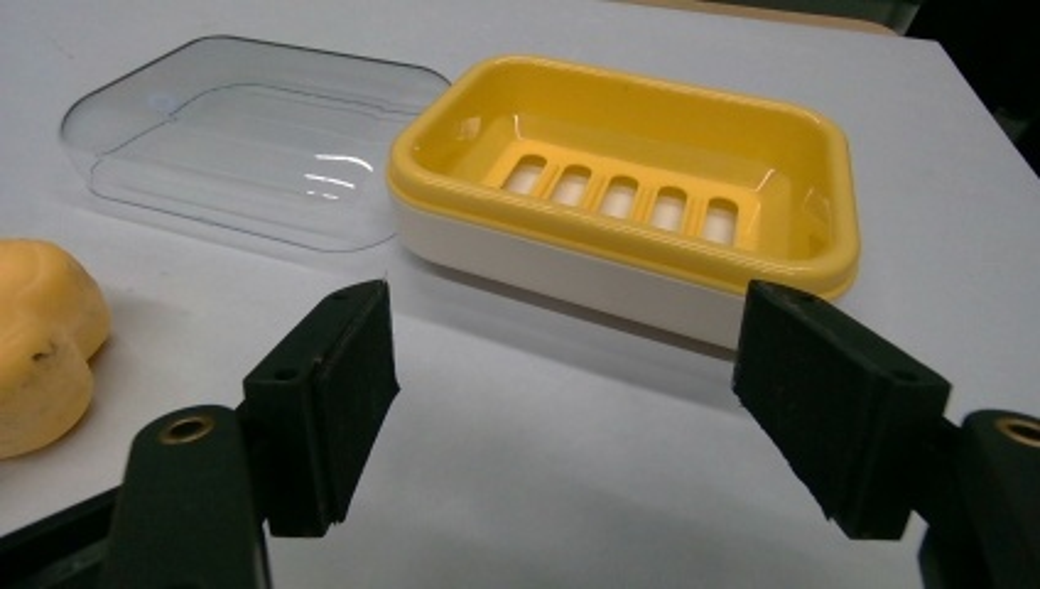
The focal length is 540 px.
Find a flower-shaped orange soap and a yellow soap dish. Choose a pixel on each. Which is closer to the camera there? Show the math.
Flower-shaped orange soap: at (35, 344), depth ≈ 11.3 cm
Yellow soap dish: at (638, 185), depth ≈ 19.2 cm
Depths: 11.3 < 19.2
Answer: flower-shaped orange soap
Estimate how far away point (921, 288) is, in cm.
17.5
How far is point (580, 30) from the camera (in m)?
0.31
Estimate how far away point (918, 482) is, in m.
0.07
